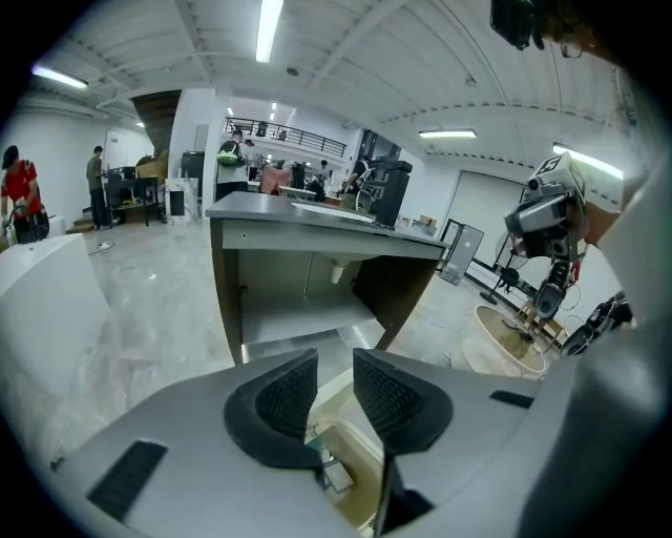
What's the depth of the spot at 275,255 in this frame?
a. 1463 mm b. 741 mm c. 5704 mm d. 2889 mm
b
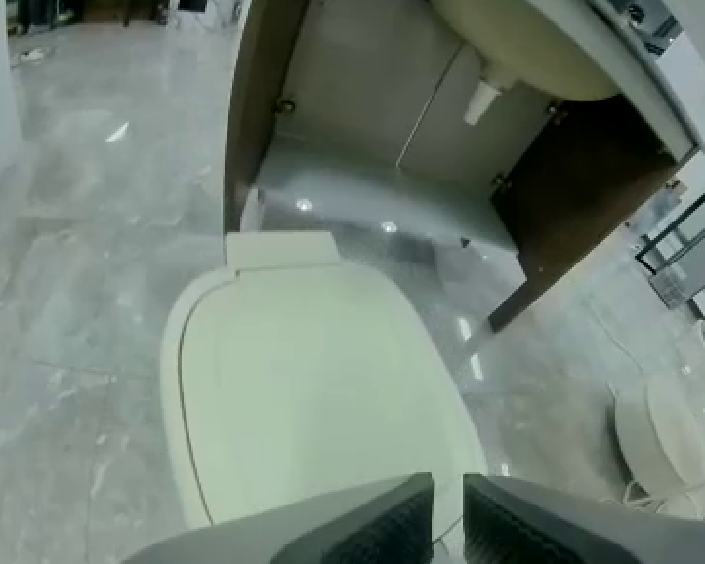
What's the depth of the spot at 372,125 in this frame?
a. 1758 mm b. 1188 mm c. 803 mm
c
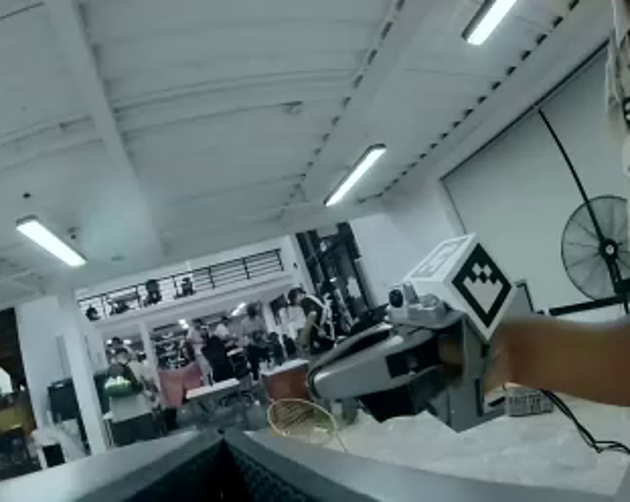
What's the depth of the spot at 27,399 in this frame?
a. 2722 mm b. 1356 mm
a
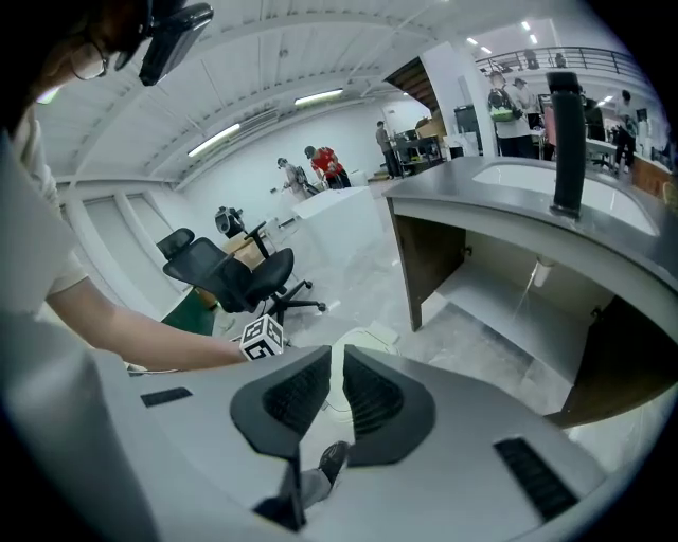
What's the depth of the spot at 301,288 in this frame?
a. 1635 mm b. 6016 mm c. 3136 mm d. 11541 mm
a
